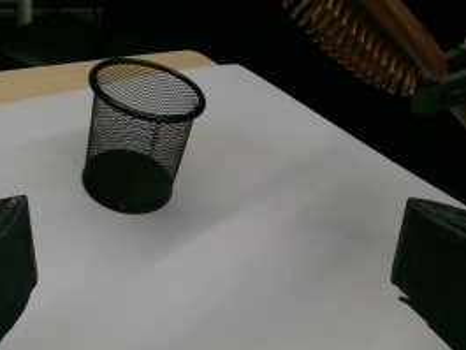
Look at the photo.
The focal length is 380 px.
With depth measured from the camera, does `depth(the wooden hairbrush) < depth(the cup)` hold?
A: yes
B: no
A
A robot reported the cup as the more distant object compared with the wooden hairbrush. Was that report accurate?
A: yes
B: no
A
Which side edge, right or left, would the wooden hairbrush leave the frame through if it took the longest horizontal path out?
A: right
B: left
B
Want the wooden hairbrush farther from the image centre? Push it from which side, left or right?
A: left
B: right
A
